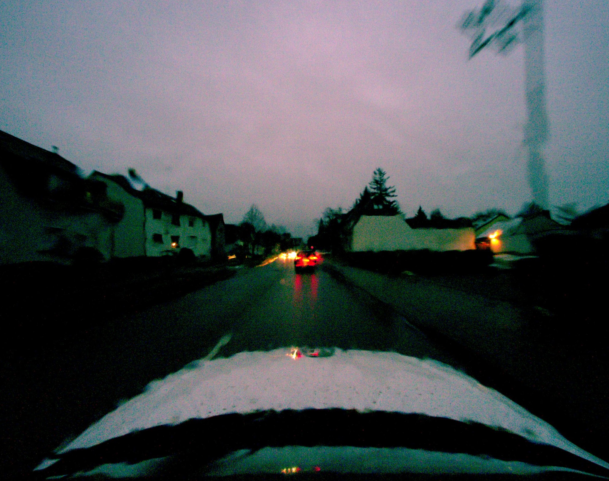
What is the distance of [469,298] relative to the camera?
699cm

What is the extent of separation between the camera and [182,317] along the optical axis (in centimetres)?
655

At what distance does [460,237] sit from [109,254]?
44.4m

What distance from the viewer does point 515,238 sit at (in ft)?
117

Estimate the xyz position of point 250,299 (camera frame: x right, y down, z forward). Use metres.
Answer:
(-1.70, 1.87, 8.35)

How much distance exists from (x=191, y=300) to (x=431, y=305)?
747 centimetres

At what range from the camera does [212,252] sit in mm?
42550

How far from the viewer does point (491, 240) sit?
40.9 metres

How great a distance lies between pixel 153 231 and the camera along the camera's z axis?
30.5 metres

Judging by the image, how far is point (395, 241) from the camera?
136 ft

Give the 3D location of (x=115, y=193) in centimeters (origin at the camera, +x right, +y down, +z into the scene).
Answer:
(-2037, -498, 2901)

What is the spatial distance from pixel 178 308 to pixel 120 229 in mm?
26905

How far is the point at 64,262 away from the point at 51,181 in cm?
457

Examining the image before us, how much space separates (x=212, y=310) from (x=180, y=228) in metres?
32.4

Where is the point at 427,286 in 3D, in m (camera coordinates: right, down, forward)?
(4.48, 1.65, 9.39)

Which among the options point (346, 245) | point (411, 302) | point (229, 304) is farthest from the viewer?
point (346, 245)

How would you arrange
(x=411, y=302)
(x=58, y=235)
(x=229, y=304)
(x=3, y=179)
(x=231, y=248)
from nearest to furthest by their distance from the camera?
(x=411, y=302), (x=229, y=304), (x=3, y=179), (x=58, y=235), (x=231, y=248)

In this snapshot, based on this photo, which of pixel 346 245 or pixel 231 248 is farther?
pixel 231 248

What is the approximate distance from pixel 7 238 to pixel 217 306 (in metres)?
12.4

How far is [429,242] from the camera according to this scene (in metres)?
41.2

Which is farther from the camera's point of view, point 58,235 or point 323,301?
point 58,235

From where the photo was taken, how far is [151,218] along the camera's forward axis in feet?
98.7

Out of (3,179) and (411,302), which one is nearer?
(411,302)
